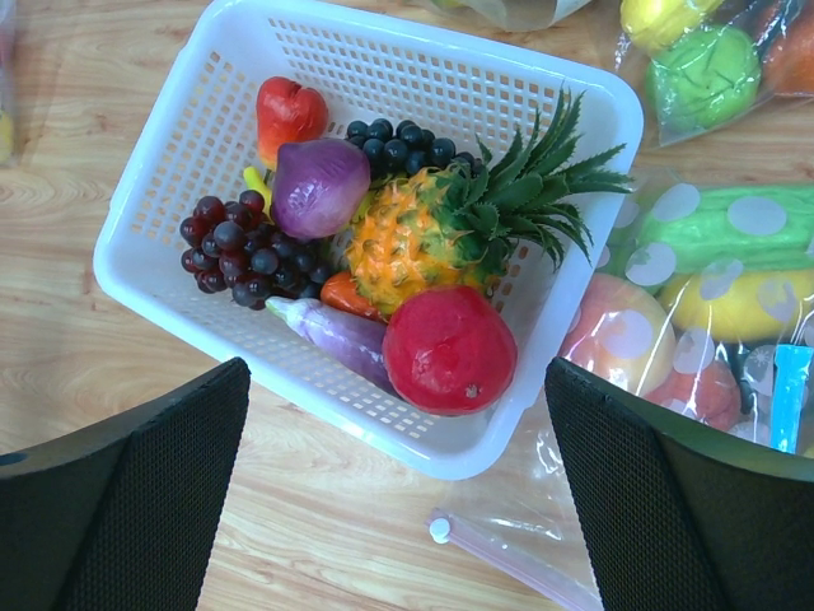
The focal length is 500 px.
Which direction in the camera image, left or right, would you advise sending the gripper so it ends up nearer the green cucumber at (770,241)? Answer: right
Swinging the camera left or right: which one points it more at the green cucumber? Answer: right
